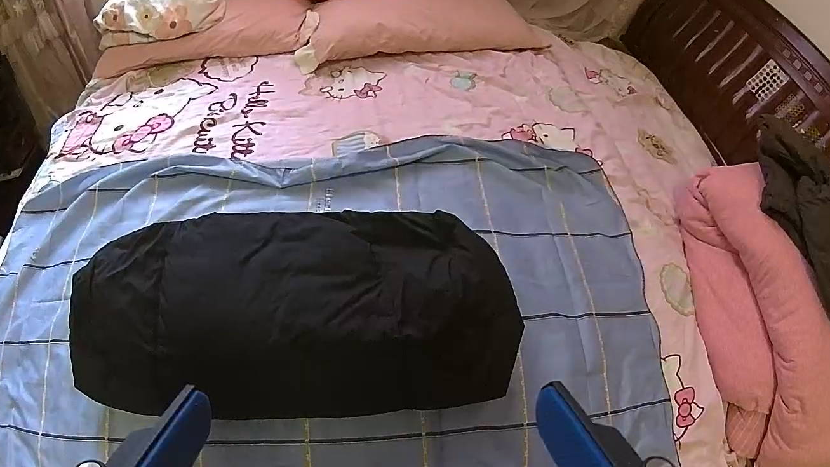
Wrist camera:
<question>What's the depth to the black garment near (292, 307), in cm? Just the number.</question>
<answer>40.9</answer>
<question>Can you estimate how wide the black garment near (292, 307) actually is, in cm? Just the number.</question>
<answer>25.0</answer>
